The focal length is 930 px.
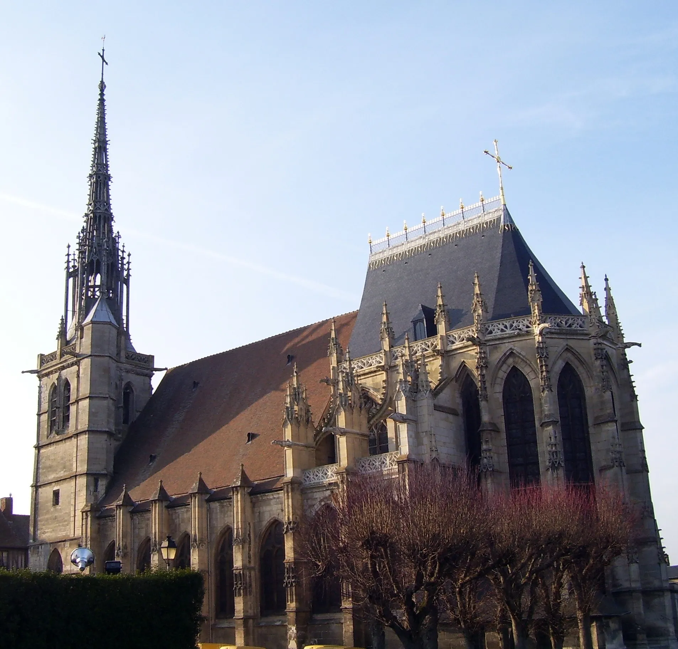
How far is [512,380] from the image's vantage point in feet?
111

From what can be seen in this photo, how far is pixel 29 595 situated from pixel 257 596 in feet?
56.5

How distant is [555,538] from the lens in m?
26.9

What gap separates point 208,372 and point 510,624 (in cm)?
2403

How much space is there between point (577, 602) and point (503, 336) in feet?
32.0

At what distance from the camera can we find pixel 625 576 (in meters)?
30.5

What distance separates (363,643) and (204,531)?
359 inches

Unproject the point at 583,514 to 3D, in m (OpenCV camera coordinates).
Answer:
(7.51, 5.82, 28.48)

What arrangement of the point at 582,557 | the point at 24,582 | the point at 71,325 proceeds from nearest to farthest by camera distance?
the point at 24,582 → the point at 582,557 → the point at 71,325

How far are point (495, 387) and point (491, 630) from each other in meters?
8.51

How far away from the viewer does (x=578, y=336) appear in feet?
110

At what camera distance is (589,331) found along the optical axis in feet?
110

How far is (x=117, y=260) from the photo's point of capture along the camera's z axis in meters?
51.0

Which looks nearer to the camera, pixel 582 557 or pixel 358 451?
pixel 582 557

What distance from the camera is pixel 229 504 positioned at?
124ft

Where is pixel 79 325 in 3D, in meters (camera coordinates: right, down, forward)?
(-13.50, 0.06, 48.28)

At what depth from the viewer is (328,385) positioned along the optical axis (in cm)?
3891

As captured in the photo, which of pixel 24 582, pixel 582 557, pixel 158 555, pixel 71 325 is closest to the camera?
pixel 24 582

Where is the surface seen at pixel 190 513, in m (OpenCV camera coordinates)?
(-6.19, 7.89, 38.78)

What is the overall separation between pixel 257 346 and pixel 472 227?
534 inches

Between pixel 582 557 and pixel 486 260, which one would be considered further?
pixel 486 260

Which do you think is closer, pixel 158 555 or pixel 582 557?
pixel 582 557

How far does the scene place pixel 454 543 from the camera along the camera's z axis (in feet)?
83.0
